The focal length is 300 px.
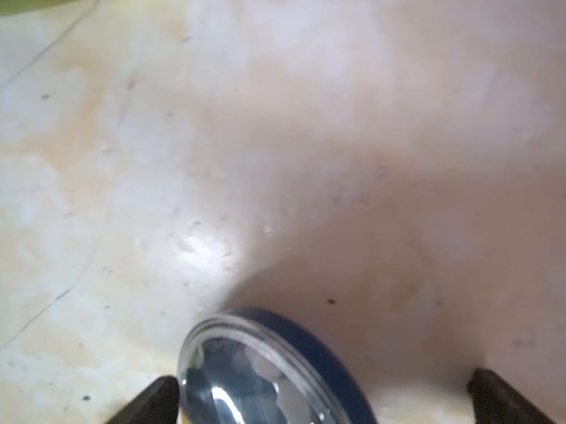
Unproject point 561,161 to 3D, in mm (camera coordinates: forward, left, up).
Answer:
(70, -72, 12)

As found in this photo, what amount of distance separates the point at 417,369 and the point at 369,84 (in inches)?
3.28

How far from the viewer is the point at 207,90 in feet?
0.292

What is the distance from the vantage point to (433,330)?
0.088 metres

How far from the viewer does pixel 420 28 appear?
72 millimetres

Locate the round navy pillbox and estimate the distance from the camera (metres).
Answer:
(285, 407), 0.083 metres

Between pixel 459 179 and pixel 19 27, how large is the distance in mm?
130

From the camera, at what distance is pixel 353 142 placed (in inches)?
3.23

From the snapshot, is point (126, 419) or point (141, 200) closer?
point (126, 419)

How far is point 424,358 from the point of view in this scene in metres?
0.091

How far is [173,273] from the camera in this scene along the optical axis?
106 millimetres

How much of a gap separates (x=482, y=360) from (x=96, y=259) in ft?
0.431

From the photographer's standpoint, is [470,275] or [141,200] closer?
[470,275]

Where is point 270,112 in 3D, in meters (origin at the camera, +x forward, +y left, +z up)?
(0.086, 0.003, 0.025)

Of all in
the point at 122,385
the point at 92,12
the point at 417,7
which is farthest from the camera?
the point at 122,385

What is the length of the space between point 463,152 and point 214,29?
2.85 inches

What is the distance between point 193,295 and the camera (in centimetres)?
10.6

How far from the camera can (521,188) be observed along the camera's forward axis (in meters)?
0.074
